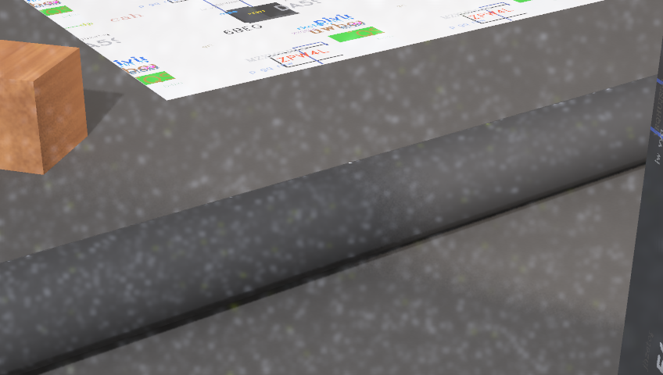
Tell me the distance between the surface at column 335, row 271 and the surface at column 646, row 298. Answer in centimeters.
around 11.5 cm
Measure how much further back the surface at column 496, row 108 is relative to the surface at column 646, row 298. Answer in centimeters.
around 20.0 cm
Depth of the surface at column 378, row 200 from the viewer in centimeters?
around 30.1 cm
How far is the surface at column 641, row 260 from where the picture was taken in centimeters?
around 20.8 cm
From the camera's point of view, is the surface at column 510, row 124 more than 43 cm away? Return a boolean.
false
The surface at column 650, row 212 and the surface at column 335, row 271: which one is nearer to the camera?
the surface at column 650, row 212
